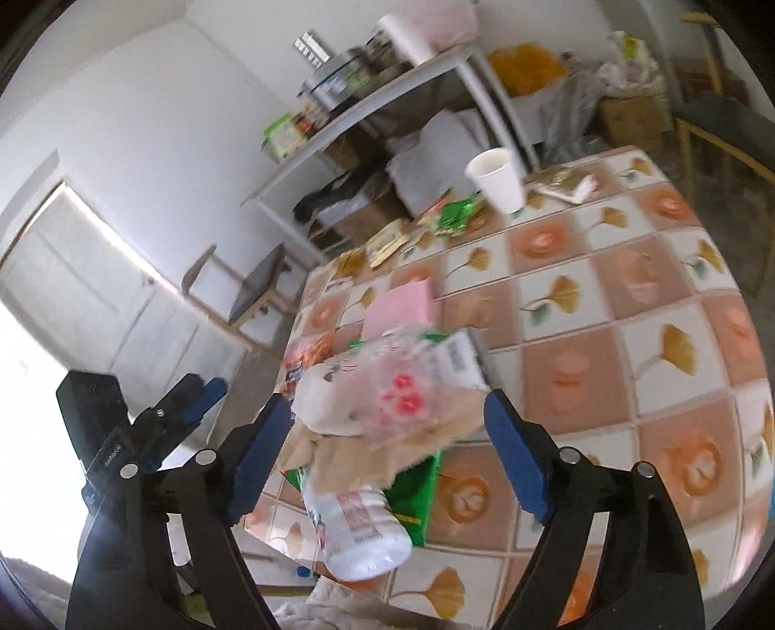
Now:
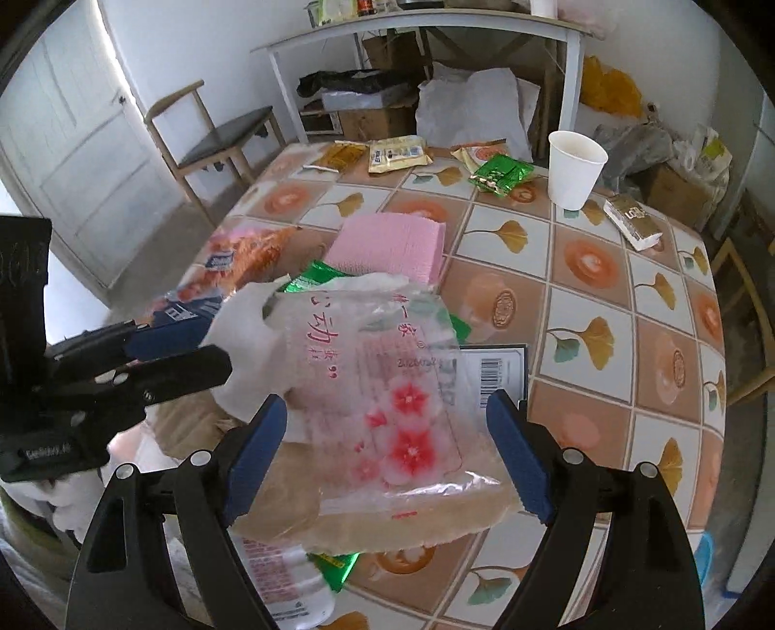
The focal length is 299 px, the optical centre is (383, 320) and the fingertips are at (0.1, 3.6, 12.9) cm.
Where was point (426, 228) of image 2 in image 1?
[415, 288]
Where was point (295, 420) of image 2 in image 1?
[351, 424]
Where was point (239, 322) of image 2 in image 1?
[308, 388]
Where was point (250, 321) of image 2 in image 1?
[314, 382]
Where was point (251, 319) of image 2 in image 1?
[314, 381]
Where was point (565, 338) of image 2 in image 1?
[536, 307]
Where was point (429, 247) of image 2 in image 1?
[421, 299]
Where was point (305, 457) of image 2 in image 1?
[360, 440]
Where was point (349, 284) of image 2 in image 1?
[370, 342]
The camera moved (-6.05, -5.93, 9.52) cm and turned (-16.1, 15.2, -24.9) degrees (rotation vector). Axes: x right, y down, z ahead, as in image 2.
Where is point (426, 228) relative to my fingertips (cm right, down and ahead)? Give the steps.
Same point in image 1: (415, 288)
Lens distortion: small
Without the rotation = (415, 288) rotated by (16.1, -15.2, 24.9) degrees = (367, 201)
Parallax in x = 367 - 426 = -59 px
Pixels from centre = 367 - 383 = -16 px
Depth = (focal length * move right - pixels from centre * move ahead) / parallax = (299 * (-6.05) - (-16) * 9.52) / (-59) = (-1808.95 - (-152.32)) / (-59) = -1656.63 / (-59) = 28.1 cm
Right of the camera: about 4.2 cm
Down from the camera: about -9.0 cm
From the fingertips = (right, down, depth) - fingertips = (4.2, -9.0, 28.1) - (0.1, 3.6, 12.9) = (4.1, -12.6, 15.2) cm
Would closing now pinch that exact spot? no
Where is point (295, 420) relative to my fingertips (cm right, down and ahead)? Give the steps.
Same point in image 1: (351, 424)
Lens distortion: small
Without the rotation = (351, 424) rotated by (16.1, -15.2, 24.9) degrees = (247, 302)
Parallax in y = 302 - 420 = -118 px
Pixels from centre = 302 - 320 = -18 px
Depth = (focal length * move down - pixels from centre * move ahead) / parallax = (299 * (-5.93) - (-18) * 9.52) / (-118) = (-1773.07 - (-171.36)) / (-118) = -1601.71 / (-118) = 13.6 cm
Right of the camera: about -4.3 cm
Down from the camera: about 4.9 cm
From the fingertips = (right, down, depth) - fingertips = (-4.3, 4.9, 13.6) - (0.1, 3.6, 12.9) = (-4.4, 1.3, 0.7) cm
Would closing now pinch that exact spot? maybe
